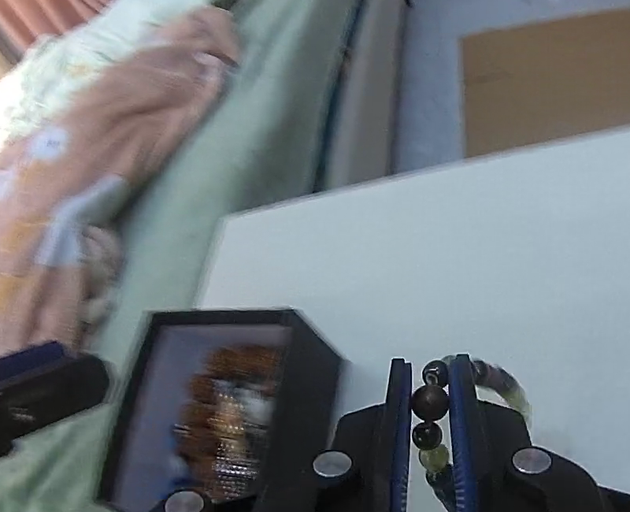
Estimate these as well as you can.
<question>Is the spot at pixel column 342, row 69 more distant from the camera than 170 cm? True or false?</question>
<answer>False.</answer>
